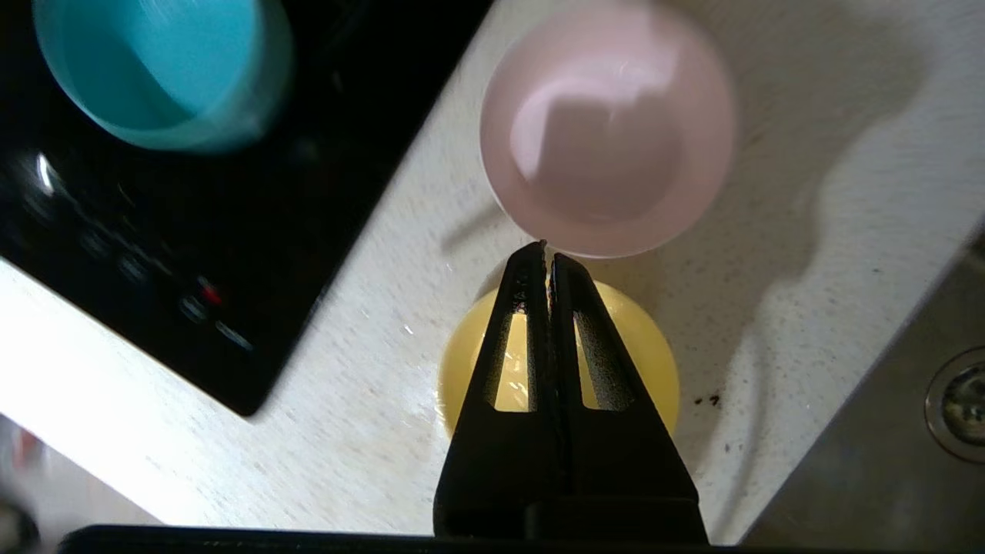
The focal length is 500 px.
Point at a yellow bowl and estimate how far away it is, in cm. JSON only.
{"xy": [644, 341], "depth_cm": 25.2}
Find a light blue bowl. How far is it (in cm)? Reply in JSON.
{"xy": [169, 66], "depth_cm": 28.3}
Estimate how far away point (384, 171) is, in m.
0.292
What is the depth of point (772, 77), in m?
0.275
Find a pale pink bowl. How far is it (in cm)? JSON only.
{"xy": [606, 139], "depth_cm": 28.2}
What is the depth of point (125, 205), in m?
0.308
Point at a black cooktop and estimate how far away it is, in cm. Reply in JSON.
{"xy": [189, 245], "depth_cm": 30.7}
